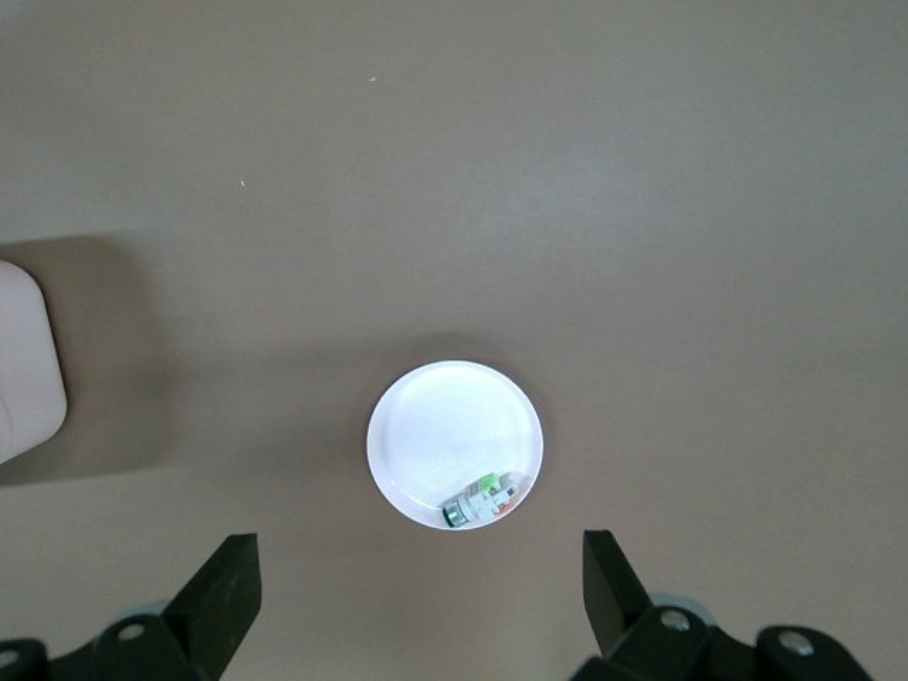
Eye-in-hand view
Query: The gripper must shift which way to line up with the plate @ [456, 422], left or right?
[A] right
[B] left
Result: A
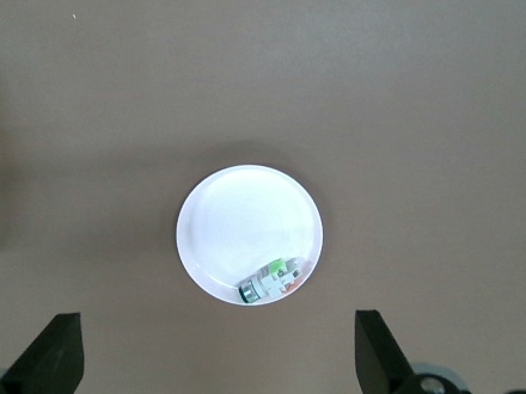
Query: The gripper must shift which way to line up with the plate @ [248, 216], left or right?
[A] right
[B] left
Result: A
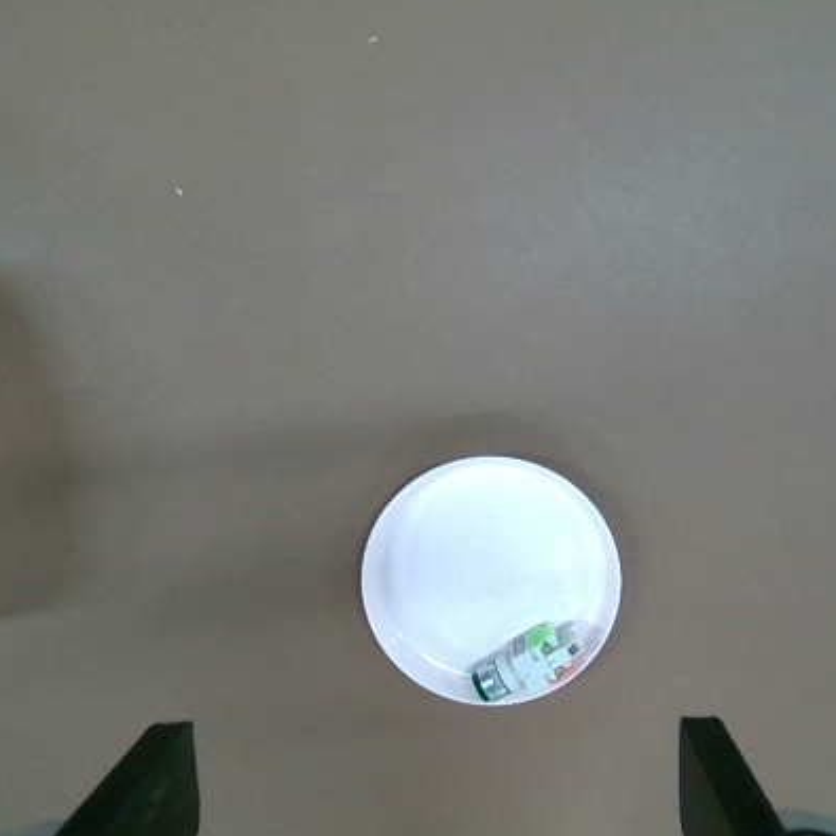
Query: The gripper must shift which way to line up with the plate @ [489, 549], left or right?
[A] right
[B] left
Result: A
